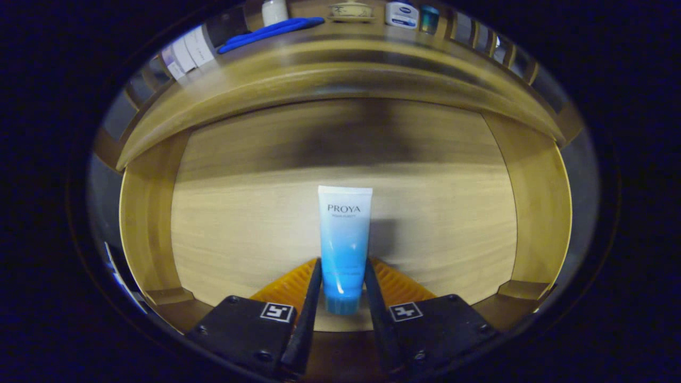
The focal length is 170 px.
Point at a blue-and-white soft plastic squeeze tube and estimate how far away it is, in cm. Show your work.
Position in the image: (344, 239)
Edges: (321, 250), (367, 252)
Size in pixels = sqrt((367 - 321)**2 + (252 - 250)**2) = 46 px
Actual size ~ 3.1 cm
Depth = focal length * actual size / size in pixels = 170 * 3.1 / 46 = 11.5 cm
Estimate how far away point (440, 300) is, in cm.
5.9
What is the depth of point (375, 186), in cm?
14.3
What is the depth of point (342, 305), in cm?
10.5
